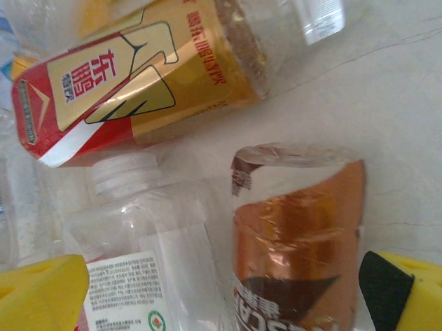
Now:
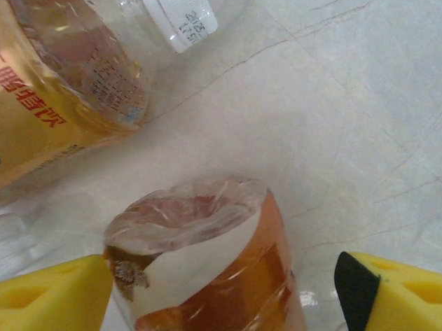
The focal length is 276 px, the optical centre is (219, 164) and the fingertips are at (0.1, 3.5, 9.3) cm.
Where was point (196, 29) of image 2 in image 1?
[327, 28]
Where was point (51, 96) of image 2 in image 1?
[223, 63]
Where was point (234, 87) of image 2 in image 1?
[341, 80]
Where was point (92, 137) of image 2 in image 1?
[235, 97]
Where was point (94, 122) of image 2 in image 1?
[241, 85]
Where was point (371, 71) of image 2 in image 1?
out of view
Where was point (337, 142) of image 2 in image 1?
[428, 136]
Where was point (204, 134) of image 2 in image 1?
[308, 115]
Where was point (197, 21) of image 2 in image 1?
[330, 21]
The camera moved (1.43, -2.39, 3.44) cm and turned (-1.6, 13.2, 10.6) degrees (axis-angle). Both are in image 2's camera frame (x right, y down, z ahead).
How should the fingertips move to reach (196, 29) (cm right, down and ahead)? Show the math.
Same point in image 1: (327, 28)
Lens distortion: small
Without the rotation = (327, 28) rotated by (1.6, -13.2, -10.6) degrees = (234, 14)
Shift in x = 234 − 196 = 38 px
Pixels from centre = 234 − 219 = 15 px
Depth = (focal length × move right − pixels from centre × move ahead) ÷ shift = (276 × 1.43 − 15 × 3.44) ÷ 38 = (394.68 − 51.6) ÷ 38 = 343.08 ÷ 38 = 9.0 cm
Right of the camera = (x − centre x) × depth ÷ focal length = (196 − 219) × 9.0 ÷ 276 = -0.8 cm
Down from the camera = (y − centre y) × depth ÷ focal length = (29 − 164) × 9.0 ÷ 276 = -4.4 cm
Offset = (right, down, depth) − fingertips = (-0.8, -4.4, 9.0) − (0.1, 3.5, 9.3) = (-0.9, -7.9, -0.3) cm
If I closed now, would that point be between the fingertips? no
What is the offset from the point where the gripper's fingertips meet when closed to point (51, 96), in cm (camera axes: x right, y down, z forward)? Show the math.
Same point in image 1: (223, 63)
Lens distortion: small
Without the rotation = (223, 63) rotated by (1.6, -13.2, -10.6) degrees = (138, 58)
Shift in x = 138 − 51 = 87 px
Pixels from centre = 138 − 219 = -81 px
Depth = (focal length × move right − pixels from centre × move ahead) ÷ shift = (276 × 1.43 − (-81) × 3.44) ÷ 87 = (394.68 − (-278.64)) ÷ 87 = 673.32 ÷ 87 = 7.7 cm
Right of the camera = (x − centre x) × depth ÷ focal length = (51 − 219) × 7.7 ÷ 276 = -4.7 cm
Down from the camera = (y − centre y) × depth ÷ focal length = (96 − 164) × 7.7 ÷ 276 = -1.9 cm
Offset = (right, down, depth) − fingertips = (-4.7, -1.9, 7.7) − (0.1, 3.5, 9.3) = (-4.8, -5.4, -1.6) cm
If I closed now, would that point be between the fingertips? no
